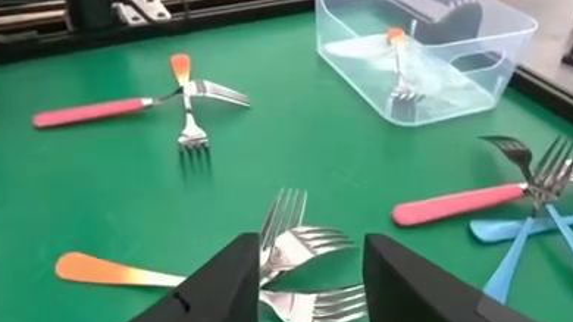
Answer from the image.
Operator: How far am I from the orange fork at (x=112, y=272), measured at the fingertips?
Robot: The orange fork at (x=112, y=272) is 22.1 cm away.
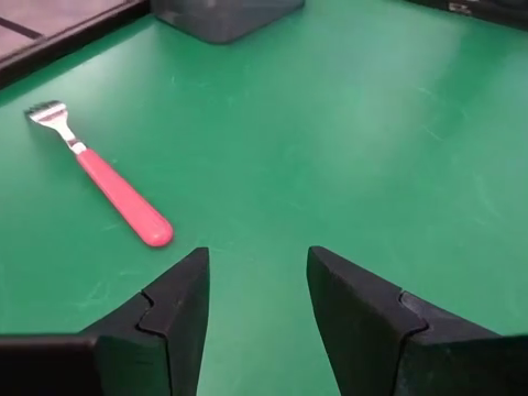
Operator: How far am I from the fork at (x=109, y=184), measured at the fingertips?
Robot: The fork at (x=109, y=184) is 16.4 cm away.
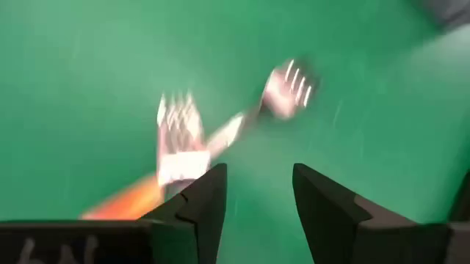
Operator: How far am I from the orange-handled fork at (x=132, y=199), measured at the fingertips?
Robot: The orange-handled fork at (x=132, y=199) is 8.9 cm away.
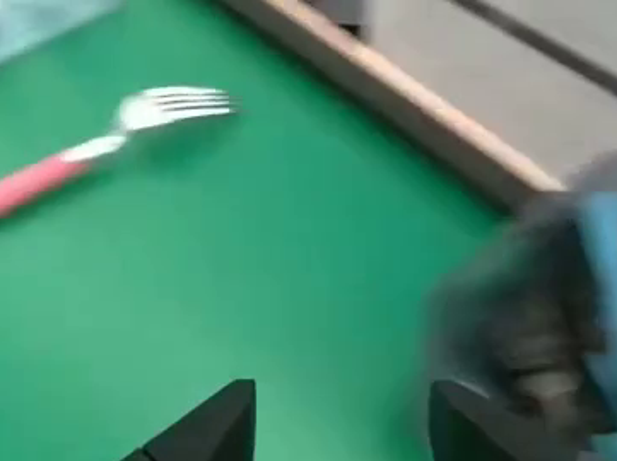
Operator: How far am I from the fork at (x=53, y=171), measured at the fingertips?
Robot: The fork at (x=53, y=171) is 24.7 cm away.
